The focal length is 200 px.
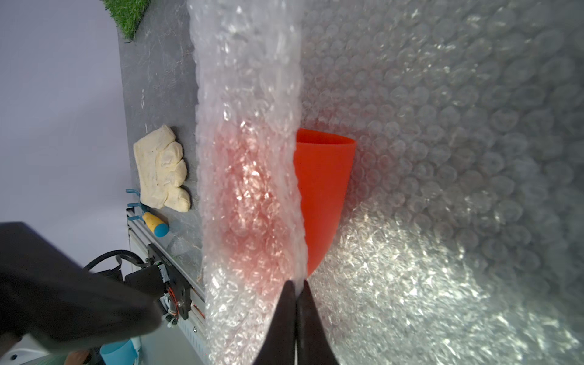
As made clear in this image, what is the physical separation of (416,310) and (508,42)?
13.8 cm

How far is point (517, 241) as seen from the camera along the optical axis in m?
0.10

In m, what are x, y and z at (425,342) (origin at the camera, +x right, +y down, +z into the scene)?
(0.081, 0.094, 0.125)

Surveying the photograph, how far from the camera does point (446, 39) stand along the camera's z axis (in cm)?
10.4

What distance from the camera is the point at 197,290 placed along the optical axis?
33.6cm

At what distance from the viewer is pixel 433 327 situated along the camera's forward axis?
121mm

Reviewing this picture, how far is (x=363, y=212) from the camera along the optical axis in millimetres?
140

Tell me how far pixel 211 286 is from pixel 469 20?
18.2cm

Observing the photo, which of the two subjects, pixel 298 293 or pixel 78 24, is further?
pixel 78 24

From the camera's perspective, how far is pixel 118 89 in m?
0.53

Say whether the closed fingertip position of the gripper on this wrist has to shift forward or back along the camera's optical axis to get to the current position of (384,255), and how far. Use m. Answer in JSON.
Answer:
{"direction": "forward", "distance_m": 0.040}

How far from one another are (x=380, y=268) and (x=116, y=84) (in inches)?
27.72

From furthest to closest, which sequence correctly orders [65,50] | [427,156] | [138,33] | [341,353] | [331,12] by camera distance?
[65,50] > [138,33] > [341,353] > [331,12] > [427,156]

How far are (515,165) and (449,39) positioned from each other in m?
0.07

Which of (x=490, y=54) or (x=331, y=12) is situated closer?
(x=490, y=54)

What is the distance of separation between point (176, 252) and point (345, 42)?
0.41 metres

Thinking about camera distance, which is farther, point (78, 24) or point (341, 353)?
point (78, 24)

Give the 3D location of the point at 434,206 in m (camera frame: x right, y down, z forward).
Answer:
(0.079, 0.015, 0.115)

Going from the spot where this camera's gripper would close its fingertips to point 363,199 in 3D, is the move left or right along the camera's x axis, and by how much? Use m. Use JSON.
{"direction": "right", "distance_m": 0.048}

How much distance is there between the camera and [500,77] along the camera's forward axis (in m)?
0.09

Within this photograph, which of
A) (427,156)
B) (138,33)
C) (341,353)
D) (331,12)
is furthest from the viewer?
(138,33)

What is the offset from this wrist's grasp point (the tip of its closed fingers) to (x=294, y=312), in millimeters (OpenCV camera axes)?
(0, -6, -22)

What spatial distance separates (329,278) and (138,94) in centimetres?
49.3

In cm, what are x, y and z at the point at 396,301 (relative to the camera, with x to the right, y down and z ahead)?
(6.7, 7.5, 13.2)

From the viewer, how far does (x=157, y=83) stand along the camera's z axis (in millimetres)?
350

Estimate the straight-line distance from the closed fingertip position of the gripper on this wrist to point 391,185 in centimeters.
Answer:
8.2

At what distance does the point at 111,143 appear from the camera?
0.54 m
